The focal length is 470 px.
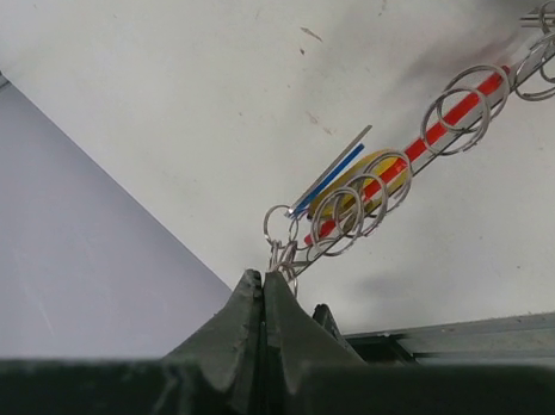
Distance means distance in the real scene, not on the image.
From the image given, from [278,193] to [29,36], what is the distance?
1.348ft

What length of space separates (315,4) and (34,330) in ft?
2.43

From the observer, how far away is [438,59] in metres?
0.23

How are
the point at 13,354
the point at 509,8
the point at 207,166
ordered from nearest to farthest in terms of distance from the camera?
1. the point at 509,8
2. the point at 207,166
3. the point at 13,354

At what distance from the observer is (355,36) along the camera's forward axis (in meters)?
0.25

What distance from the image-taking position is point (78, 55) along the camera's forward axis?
0.53 metres

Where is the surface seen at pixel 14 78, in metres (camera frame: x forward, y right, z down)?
(0.789, -0.449, -0.221)

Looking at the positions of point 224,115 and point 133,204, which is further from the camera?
point 133,204

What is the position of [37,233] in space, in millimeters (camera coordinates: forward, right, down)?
(815, -428, 46)

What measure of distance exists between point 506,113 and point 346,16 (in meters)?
0.10

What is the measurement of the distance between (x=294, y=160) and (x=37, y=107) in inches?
25.77

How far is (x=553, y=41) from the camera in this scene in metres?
0.18

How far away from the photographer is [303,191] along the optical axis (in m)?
0.41

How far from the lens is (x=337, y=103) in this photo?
29.9 cm

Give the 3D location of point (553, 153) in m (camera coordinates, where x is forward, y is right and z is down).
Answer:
(0.223, 0.131, -0.026)

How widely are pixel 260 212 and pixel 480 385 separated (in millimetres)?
472

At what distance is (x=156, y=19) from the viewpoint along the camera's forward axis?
1.211 ft

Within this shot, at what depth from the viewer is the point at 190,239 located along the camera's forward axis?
77.3 cm

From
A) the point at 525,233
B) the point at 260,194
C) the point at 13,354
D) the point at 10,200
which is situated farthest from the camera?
the point at 10,200

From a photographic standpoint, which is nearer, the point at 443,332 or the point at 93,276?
the point at 443,332

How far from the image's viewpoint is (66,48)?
53.8cm

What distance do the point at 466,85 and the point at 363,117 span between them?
0.254 ft

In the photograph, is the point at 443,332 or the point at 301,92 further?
the point at 443,332
